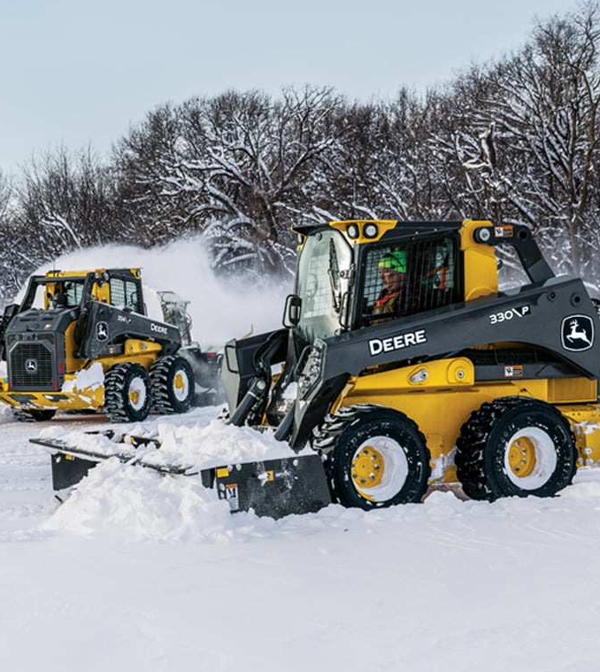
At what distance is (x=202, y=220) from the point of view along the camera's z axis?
104 ft

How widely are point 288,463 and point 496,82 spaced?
79.9 ft

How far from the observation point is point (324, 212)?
1110 inches

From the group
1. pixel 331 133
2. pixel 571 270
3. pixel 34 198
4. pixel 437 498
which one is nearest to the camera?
pixel 437 498

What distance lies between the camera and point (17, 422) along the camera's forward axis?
1505 centimetres

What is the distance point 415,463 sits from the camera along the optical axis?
7261 millimetres

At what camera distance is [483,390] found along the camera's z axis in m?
7.86

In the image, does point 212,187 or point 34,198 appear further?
point 34,198

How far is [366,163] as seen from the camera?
110ft

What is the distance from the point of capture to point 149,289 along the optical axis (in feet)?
59.4

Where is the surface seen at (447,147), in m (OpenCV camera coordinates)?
(4.64, -5.94, 29.76)

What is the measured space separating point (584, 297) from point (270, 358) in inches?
113

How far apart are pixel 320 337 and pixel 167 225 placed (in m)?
24.5

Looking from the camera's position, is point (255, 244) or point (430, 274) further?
point (255, 244)

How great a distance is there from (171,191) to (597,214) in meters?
13.7

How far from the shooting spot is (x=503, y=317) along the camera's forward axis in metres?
7.66

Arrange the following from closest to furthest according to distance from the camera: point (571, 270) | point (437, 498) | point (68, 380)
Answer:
point (437, 498) < point (68, 380) < point (571, 270)

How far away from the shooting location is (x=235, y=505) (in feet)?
21.8

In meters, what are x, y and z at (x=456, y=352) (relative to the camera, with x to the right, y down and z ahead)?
(1.28, 0.14, 7.76)

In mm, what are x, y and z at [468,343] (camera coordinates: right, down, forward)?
(1350, 57, 7558)

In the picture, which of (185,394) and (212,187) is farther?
(212,187)

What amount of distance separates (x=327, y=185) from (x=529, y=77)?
7.49 meters

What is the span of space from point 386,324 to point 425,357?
16.2 inches
